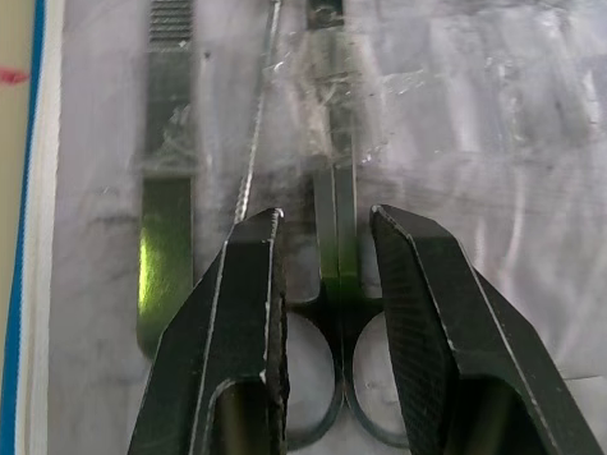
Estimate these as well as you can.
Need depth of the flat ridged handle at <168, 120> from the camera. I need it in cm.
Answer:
11.0 cm
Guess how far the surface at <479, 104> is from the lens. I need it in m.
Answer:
0.113 m
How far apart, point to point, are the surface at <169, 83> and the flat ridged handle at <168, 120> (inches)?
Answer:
0.4 in
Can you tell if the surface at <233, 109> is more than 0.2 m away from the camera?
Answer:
No
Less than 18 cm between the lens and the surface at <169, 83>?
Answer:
Yes
